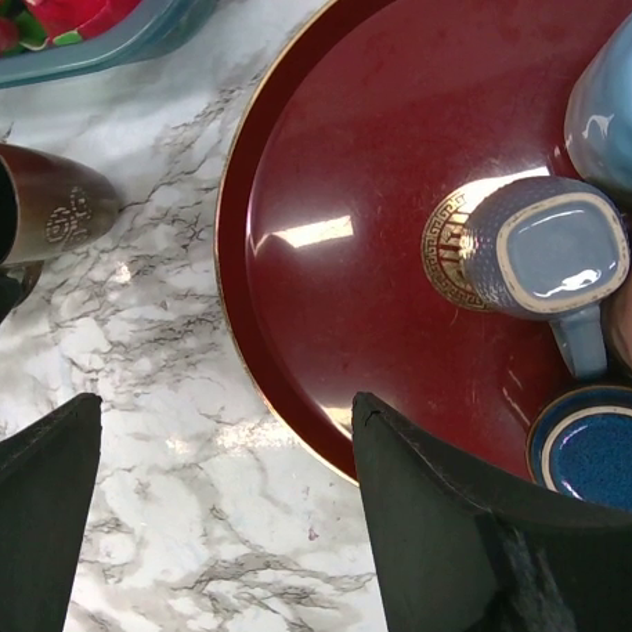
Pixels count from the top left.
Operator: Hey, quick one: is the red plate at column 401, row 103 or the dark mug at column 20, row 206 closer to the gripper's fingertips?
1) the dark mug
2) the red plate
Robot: 1
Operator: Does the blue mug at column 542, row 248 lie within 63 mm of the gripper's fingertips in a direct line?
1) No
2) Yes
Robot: 1
